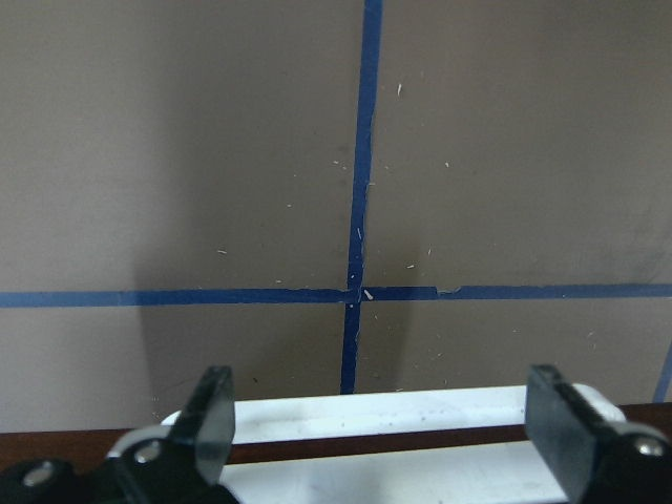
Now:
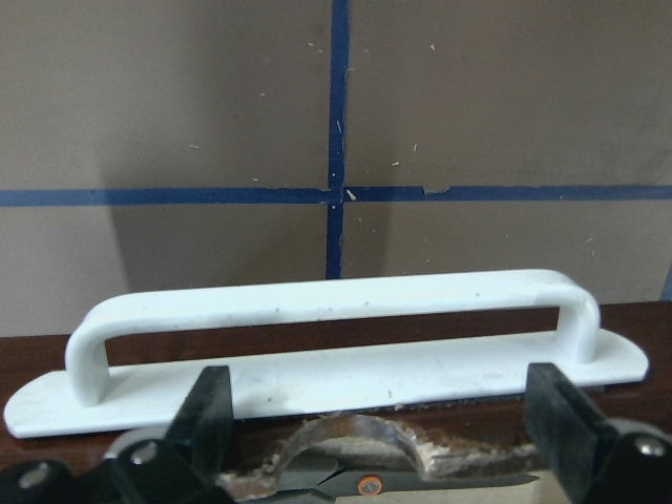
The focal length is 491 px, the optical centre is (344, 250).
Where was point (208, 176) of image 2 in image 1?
[233, 279]
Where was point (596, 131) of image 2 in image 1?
[596, 237]
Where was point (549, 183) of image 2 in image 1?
[553, 282]
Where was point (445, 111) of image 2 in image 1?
[458, 220]
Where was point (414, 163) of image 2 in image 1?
[428, 265]
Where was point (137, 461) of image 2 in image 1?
on the gripper
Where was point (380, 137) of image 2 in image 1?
[397, 242]
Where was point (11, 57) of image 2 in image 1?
[54, 172]
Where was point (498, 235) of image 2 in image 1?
[506, 331]
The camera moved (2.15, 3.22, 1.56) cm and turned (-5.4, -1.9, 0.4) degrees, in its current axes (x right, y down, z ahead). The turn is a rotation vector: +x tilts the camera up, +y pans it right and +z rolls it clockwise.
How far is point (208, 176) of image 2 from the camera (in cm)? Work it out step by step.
Same point in image 1: (233, 279)
Lens distortion: small
Corrected for the turn = (233, 279) rotated by (5.4, 1.9, -0.4) degrees = (250, 233)
Parallax in y = 233 - 176 = 57 px
Pixels from centre = 233 - 250 = -17 px
Depth = (focal length · move down - pixels from centre · move ahead) / parallax = (491 · 3.22 - (-17) · 1.56) / 57 = (1581.02 - (-26.52)) / 57 = 1607.54 / 57 = 28.2 cm
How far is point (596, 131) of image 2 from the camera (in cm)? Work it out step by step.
Same point in image 1: (596, 237)
Lens distortion: small
Corrected for the turn = (596, 237) rotated by (5.4, 1.9, -0.4) degrees = (619, 188)
Parallax in y = 188 - 131 = 57 px
Pixels from centre = 188 - 250 = -62 px
Depth = (focal length · move down - pixels from centre · move ahead) / parallax = (491 · 3.22 - (-62) · 1.56) / 57 = (1581.02 - (-96.72)) / 57 = 1677.74 / 57 = 29.4 cm
